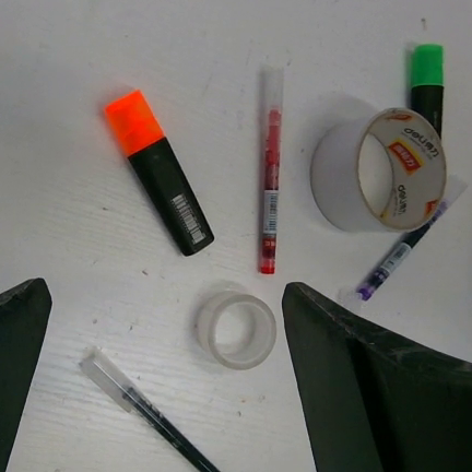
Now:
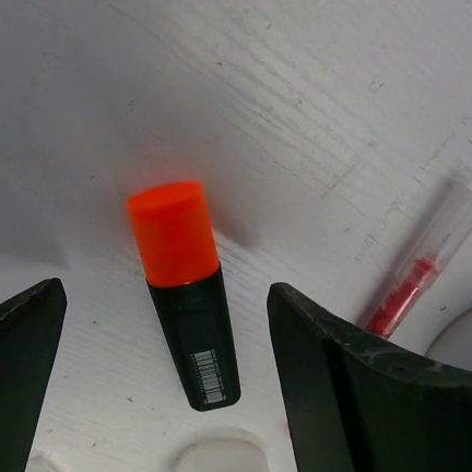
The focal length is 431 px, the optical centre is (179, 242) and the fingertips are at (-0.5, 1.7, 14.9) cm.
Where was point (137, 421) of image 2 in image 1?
[155, 293]
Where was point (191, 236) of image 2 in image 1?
[142, 117]
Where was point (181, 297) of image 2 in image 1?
[149, 155]
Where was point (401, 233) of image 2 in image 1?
[254, 107]
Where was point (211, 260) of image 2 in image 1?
[158, 129]
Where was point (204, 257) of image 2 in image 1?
[153, 128]
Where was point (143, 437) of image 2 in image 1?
[164, 307]
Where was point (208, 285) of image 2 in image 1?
[161, 145]
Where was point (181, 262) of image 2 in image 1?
[142, 132]
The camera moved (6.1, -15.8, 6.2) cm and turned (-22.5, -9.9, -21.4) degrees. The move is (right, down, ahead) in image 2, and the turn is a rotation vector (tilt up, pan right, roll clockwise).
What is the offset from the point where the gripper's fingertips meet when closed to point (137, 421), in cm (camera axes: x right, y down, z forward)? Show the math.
Match in image 1: (155, 293)
Lens distortion: small
With the camera's turn undone = (155, 293) rotated by (22.5, 9.9, 21.4) degrees = (244, 125)
Shift in y = 125 - 421 = -296 px
Pixels from centre = 125 - 242 = -117 px
Depth = (focal length · move down - pixels from centre · move ahead) / shift = (431 · (-15.8) - (-117) · 6.2) / (-296) = (-6809.8 - (-725.4)) / (-296) = -6084.4 / (-296) = 20.6 cm
Right of the camera = (x - centre x) · depth / focal length = (137 - 179) · 20.6 / 431 = -2.0 cm
Down from the camera = (y - centre y) · depth / focal length = (421 - 242) · 20.6 / 431 = 8.6 cm
Offset = (right, down, depth) - fingertips = (-2.0, 8.6, 20.6) - (-0.5, 1.7, 14.9) = (-1.5, 6.9, 5.7) cm
Is that point where the fingertips would close? no
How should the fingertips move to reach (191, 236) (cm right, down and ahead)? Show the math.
Match in image 1: (142, 117)
Lens distortion: small
With the camera's turn undone = (142, 117) rotated by (22.5, 9.9, 21.4) degrees = (313, -93)
Shift in y = -93 - 236 = -329 px
Pixels from centre = -93 - 242 = -335 px
Depth = (focal length · move down - pixels from centre · move ahead) / shift = (431 · (-15.8) - (-335) · 6.2) / (-329) = (-6809.8 - (-2077)) / (-329) = -4732.8 / (-329) = 14.4 cm
Right of the camera = (x - centre x) · depth / focal length = (191 - 179) · 14.4 / 431 = 0.4 cm
Down from the camera = (y - centre y) · depth / focal length = (236 - 242) · 14.4 / 431 = -0.2 cm
Offset = (right, down, depth) - fingertips = (0.4, -0.2, 14.4) - (-0.5, 1.7, 14.9) = (0.9, -1.9, -0.5) cm
Is that point where the fingertips would close? maybe
